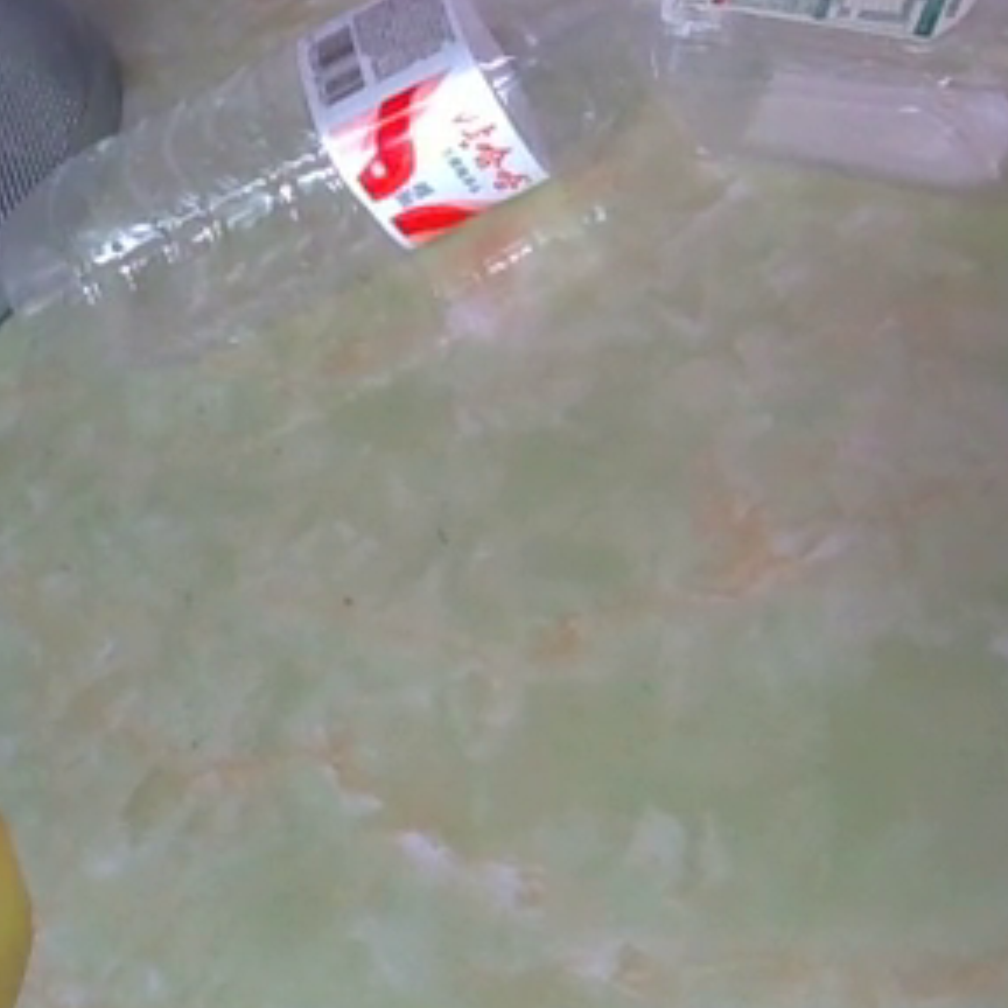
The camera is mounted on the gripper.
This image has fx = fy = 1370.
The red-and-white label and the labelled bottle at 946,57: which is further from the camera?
red-and-white label
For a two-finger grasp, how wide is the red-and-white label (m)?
0.053
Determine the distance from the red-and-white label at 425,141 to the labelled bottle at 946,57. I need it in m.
0.147
